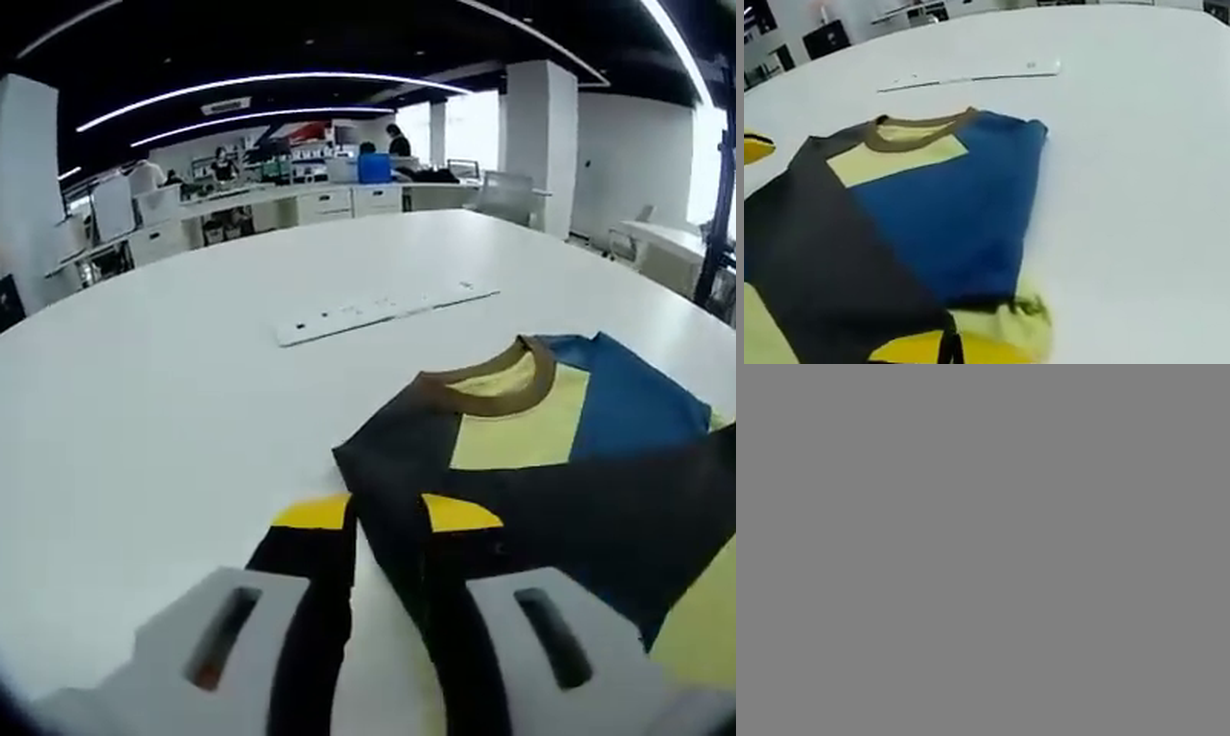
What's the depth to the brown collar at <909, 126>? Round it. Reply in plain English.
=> Its depth is about 33 centimetres.
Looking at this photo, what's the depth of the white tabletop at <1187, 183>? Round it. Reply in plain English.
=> Maybe 19 centimetres.
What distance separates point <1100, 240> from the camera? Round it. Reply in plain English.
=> Maybe 17 centimetres.
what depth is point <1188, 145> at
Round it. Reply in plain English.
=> It's 22 centimetres away.
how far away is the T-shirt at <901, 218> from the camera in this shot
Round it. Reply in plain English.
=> Close to 21 centimetres.
